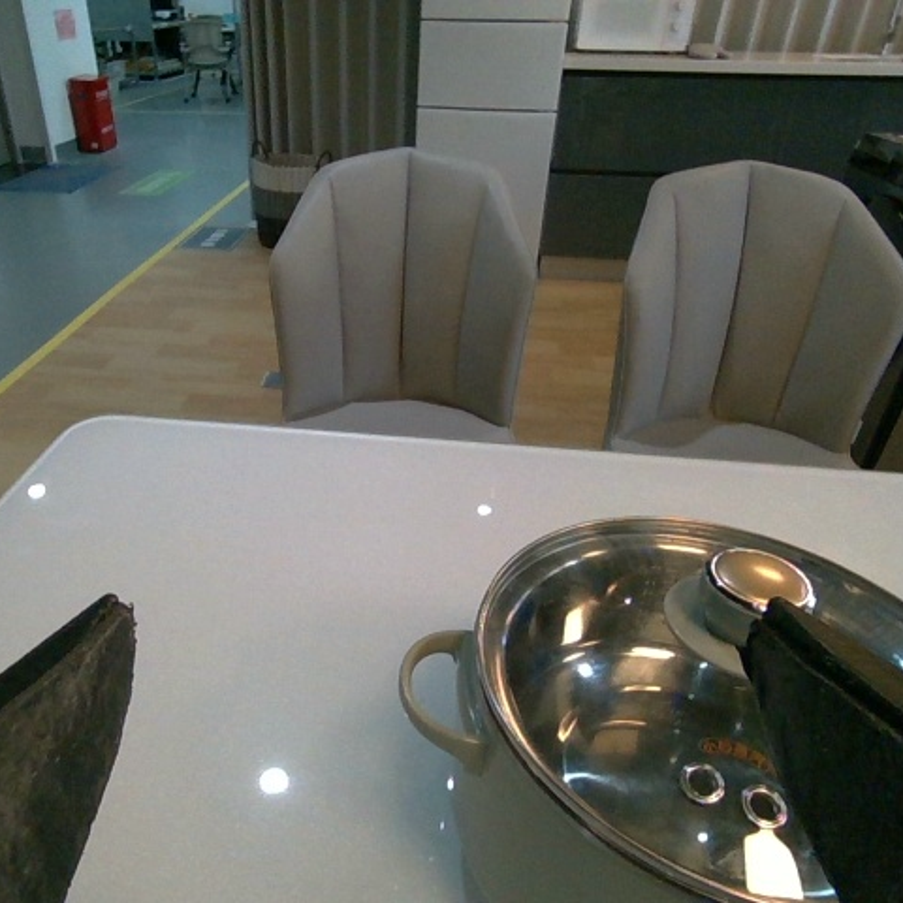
10 centimetres forward along the gripper axis — would that still leave it short of the round grey knob near (755, 586)? Return JSON. Answer: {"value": true}
Is the round grey knob near (755, 586) on the left or right of the gripper as seen in the photo? Return JSON. Answer: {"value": "right"}
